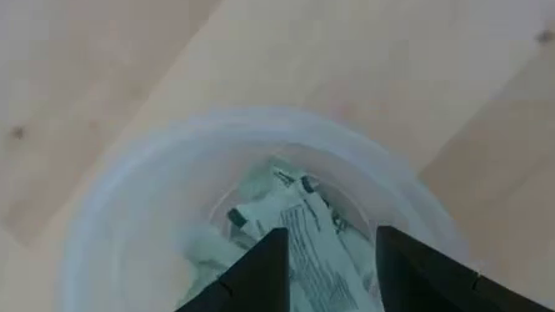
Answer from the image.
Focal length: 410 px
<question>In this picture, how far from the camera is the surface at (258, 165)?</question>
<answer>13.3 centimetres.</answer>
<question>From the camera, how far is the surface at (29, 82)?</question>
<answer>14.8 centimetres.</answer>
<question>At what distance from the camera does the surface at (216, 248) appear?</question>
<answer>13.4 centimetres.</answer>
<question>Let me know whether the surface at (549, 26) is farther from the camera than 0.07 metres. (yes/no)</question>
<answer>Yes.</answer>
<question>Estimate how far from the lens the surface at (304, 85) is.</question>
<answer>13.5 centimetres.</answer>
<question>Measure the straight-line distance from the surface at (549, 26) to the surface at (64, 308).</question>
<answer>19.4 centimetres.</answer>
